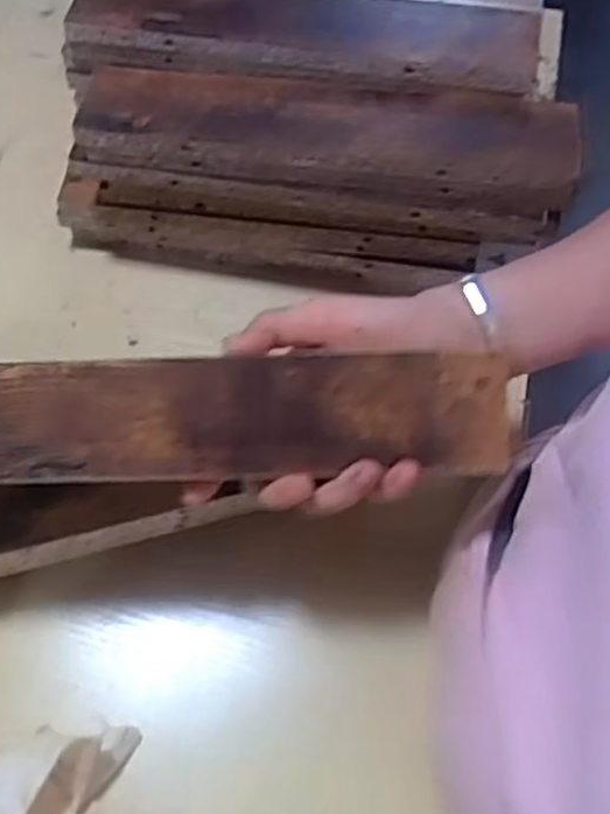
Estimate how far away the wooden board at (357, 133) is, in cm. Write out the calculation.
Edge pixels: (76, 114), (580, 162)
True size ≈ 32.5 cm
Apparent size = sqrt((580 - 76)^2 + (162 - 114)^2) = 506 px
Focal length ≈ 800 px
Depth = focal length * true size / apparent size = 800 * 32.5 / 506 = 51.4 cm
